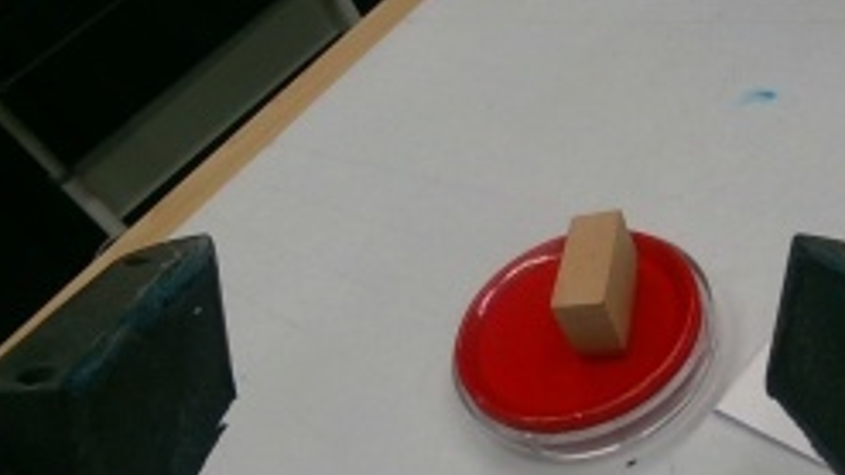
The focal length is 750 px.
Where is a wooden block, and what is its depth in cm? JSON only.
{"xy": [593, 281], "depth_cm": 19.7}
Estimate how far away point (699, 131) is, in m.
0.277
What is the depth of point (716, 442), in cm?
19.3
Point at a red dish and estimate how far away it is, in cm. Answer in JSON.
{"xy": [514, 363], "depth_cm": 22.3}
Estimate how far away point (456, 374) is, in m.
0.228
